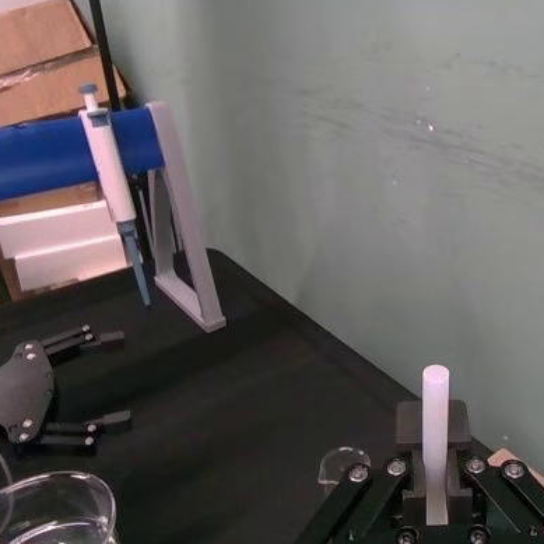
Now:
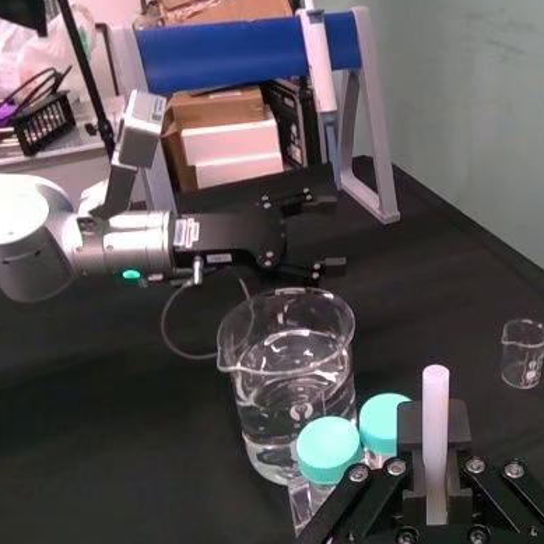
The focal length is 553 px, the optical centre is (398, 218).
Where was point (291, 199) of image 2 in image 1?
[67, 341]
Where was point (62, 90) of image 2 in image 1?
out of view
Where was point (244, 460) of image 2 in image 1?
out of view
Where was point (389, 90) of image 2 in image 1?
[231, 164]
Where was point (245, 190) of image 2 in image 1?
[45, 306]
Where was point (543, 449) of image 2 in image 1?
out of view
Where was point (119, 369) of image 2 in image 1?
out of view
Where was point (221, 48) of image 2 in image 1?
out of view
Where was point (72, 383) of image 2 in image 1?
out of view
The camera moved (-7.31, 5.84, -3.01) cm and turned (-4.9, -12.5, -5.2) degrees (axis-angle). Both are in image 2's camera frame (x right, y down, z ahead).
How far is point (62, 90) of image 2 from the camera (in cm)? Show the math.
Match in image 1: out of view, so can't triangulate
Depth by eye ≈ 136.6 cm
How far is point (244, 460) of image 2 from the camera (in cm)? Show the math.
Match in image 1: out of view, so can't triangulate
Depth by eye ≈ 42.7 cm
